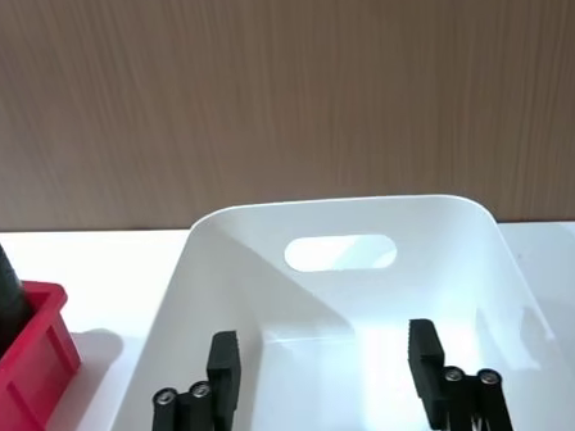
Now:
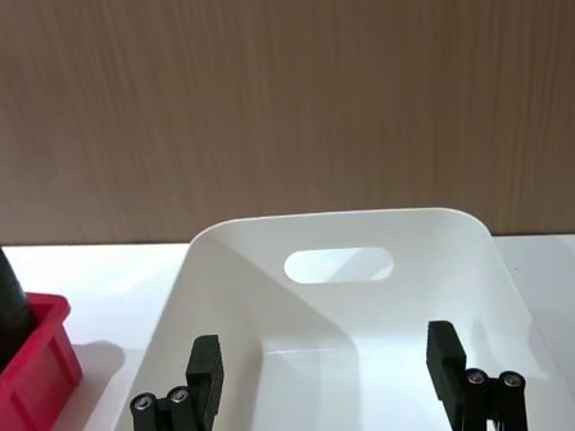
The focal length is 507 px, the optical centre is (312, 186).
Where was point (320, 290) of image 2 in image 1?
[321, 278]
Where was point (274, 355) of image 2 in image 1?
[274, 344]
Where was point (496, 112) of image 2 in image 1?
[500, 96]
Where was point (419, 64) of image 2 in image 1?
[422, 47]
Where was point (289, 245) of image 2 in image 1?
[289, 232]
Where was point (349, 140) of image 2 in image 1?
[351, 125]
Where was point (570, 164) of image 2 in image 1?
out of view
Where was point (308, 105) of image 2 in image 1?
[309, 89]
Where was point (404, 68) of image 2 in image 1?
[408, 51]
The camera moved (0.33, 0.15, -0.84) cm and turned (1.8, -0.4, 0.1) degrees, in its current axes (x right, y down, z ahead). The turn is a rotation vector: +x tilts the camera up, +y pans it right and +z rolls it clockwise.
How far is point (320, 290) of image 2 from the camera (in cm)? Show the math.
In image 1: (321, 278)
Lens distortion: small
Without the rotation = (321, 278) rotated by (-1.8, 0.4, -0.1) degrees = (325, 295)
Shift in x = 325 - 320 = 5 px, too small to triangulate
Depth ≈ 37.8 cm
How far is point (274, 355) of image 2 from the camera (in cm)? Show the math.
In image 1: (274, 344)
Lens distortion: small
Without the rotation = (274, 344) rotated by (-1.8, 0.4, -0.1) degrees = (277, 362)
Shift in y = 362 - 355 = 7 px, too small to triangulate
Depth ≈ 39.2 cm
